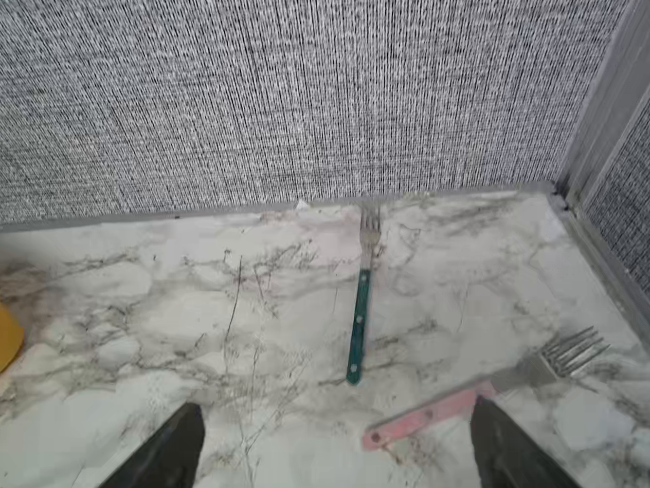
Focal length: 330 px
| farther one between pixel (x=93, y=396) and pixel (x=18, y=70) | pixel (x=18, y=70) |
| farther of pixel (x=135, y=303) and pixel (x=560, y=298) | pixel (x=135, y=303) |
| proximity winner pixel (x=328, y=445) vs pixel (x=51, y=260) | pixel (x=328, y=445) |
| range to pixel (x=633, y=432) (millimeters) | 243 |
